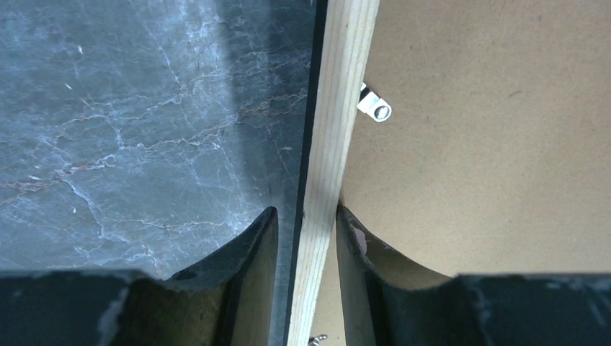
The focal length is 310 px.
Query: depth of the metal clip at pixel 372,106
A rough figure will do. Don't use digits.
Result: twelve centimetres
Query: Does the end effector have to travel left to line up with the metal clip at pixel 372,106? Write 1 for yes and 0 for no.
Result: 0
